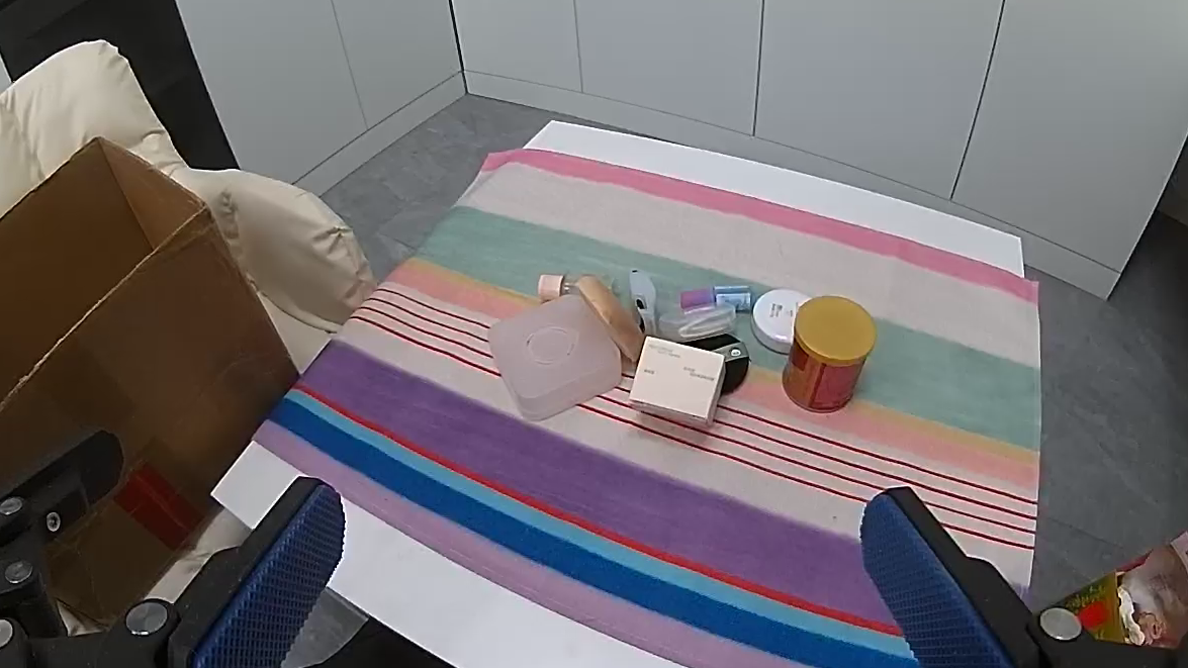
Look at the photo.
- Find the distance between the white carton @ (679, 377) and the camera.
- 37.8 cm.
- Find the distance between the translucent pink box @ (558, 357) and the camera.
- 43.3 cm.
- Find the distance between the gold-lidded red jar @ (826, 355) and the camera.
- 37.4 cm.
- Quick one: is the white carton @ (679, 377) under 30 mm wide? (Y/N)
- N.
